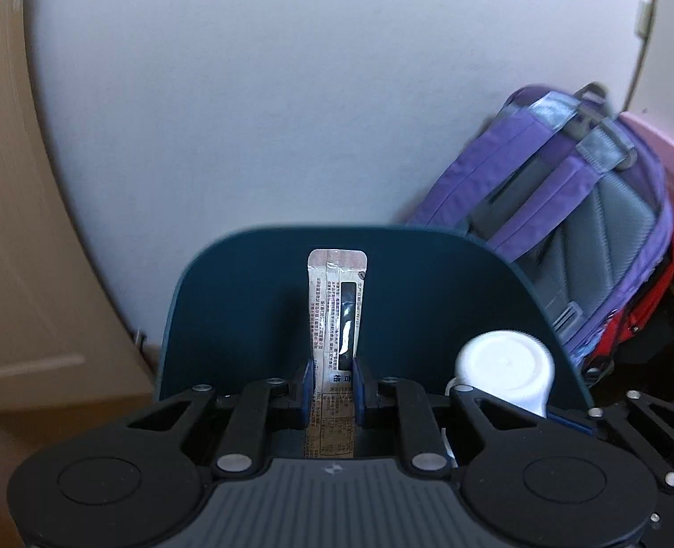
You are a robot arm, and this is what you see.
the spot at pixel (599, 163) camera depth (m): 0.24
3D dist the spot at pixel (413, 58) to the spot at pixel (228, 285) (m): 0.38
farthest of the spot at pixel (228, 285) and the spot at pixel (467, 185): spot at pixel (467, 185)
